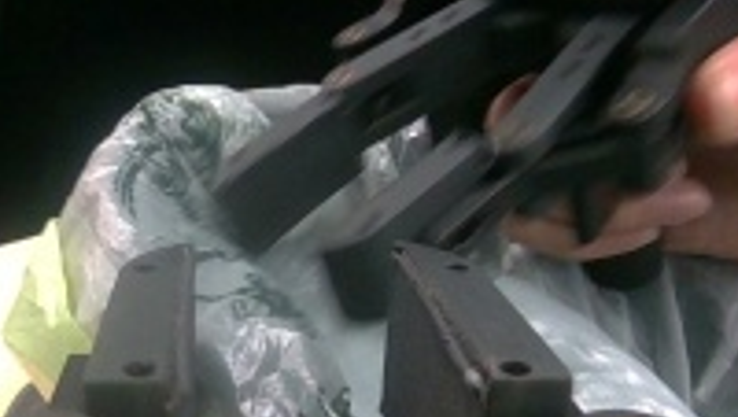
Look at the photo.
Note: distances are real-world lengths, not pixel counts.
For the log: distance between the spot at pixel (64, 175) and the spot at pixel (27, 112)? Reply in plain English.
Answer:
From the spot at pixel (64, 175) to the spot at pixel (27, 112) it is 6 in.
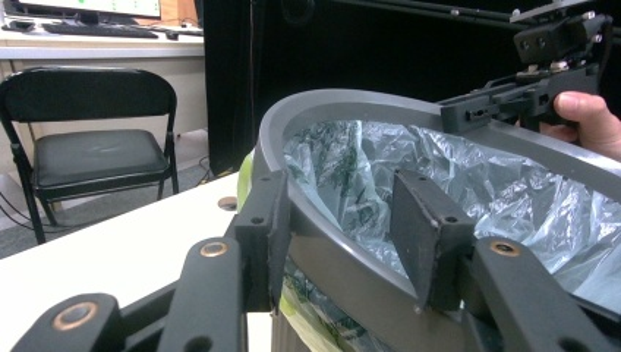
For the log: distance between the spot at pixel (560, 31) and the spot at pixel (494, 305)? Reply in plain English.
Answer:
From the spot at pixel (560, 31) to the spot at pixel (494, 305) it is 12 in.
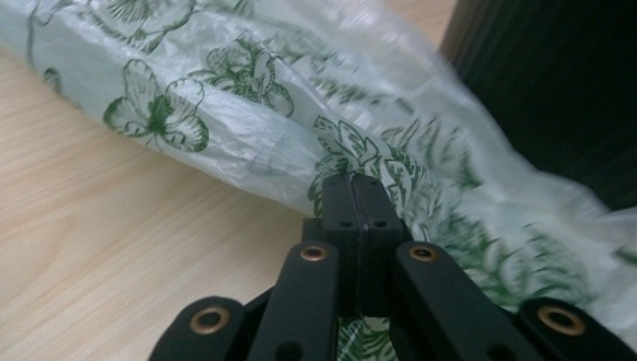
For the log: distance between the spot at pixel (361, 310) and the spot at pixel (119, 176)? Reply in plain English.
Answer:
From the spot at pixel (361, 310) to the spot at pixel (119, 176) it is 5 in.
